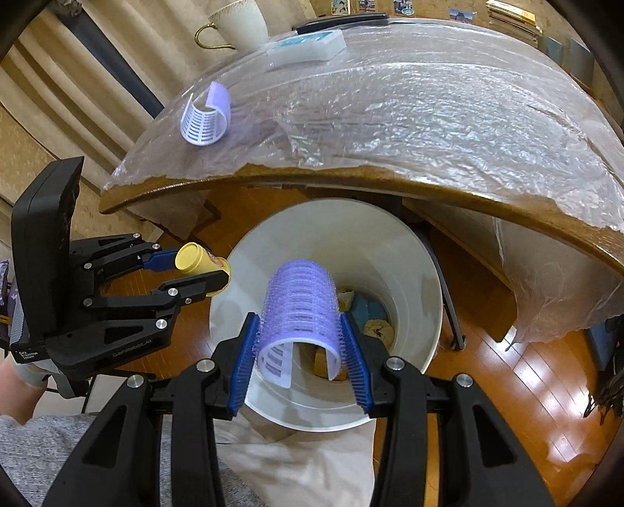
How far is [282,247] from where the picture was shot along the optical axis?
0.328 metres

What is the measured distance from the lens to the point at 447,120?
111 millimetres

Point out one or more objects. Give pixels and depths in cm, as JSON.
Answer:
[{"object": "purple hair roller", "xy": [298, 307], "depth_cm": 11.5}, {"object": "white bin", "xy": [413, 249], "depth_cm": 24.8}, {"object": "yellow cup", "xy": [194, 259], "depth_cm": 16.4}]

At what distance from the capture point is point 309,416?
0.230 meters

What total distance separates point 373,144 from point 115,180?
1.097 ft

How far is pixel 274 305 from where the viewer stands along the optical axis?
0.395ft

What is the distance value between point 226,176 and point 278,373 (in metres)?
0.125

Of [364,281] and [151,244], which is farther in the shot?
[364,281]

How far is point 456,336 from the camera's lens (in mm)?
723

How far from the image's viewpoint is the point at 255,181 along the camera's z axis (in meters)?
0.138

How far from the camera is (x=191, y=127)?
0.544 ft

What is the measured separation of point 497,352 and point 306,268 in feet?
3.328

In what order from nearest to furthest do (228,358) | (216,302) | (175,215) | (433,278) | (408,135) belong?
1. (228,358)
2. (408,135)
3. (433,278)
4. (216,302)
5. (175,215)

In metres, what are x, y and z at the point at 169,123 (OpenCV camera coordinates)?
(-0.183, -0.195, 0.256)

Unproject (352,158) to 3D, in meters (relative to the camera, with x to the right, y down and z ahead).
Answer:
(0.026, -0.054, 0.114)

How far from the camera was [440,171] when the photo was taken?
96 mm

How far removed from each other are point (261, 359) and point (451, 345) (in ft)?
3.075

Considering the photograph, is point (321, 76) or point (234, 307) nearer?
point (321, 76)
